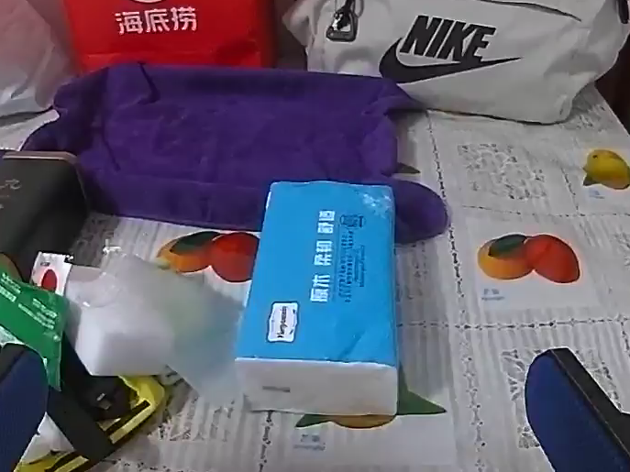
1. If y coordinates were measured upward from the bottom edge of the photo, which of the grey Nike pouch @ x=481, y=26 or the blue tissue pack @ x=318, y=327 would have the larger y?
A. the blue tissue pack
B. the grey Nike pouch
B. the grey Nike pouch
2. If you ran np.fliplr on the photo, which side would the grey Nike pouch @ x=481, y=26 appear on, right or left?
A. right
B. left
B. left
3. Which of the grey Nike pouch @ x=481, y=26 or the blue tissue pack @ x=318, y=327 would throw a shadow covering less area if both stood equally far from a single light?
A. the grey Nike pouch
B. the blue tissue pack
B. the blue tissue pack
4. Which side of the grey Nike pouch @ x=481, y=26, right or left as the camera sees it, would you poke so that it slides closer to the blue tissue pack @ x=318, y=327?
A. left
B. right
B. right
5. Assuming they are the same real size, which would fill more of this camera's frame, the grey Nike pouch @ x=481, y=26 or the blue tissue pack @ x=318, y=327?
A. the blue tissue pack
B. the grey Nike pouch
A. the blue tissue pack
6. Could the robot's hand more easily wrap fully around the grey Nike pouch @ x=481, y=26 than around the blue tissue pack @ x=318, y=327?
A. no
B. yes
A. no
